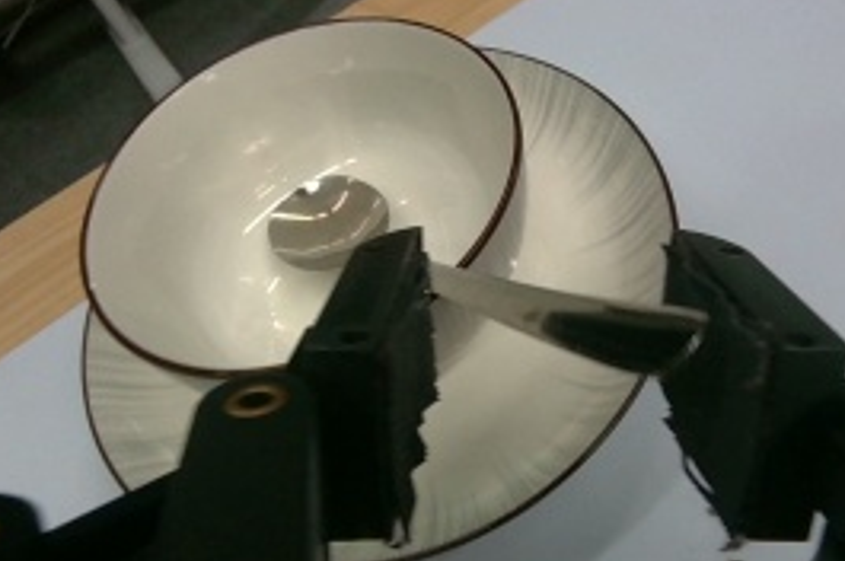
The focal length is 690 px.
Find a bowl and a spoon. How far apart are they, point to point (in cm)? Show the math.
Bowl: pixel (202, 202), depth ≈ 20.4 cm
Spoon: pixel (323, 221), depth ≈ 21.3 cm
Gap in the image plane ≈ 3.4 cm
Depth gap = 21.3 − 20.4 = 0.9 cm
Total distance = √(gap in the image plane² + depth gap²) = √(3.4² + 0.9²) = 3.5 cm
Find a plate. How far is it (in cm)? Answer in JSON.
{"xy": [572, 202], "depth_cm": 22.8}
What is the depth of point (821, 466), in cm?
7.7
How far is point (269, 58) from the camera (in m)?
0.204
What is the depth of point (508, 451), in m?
0.185
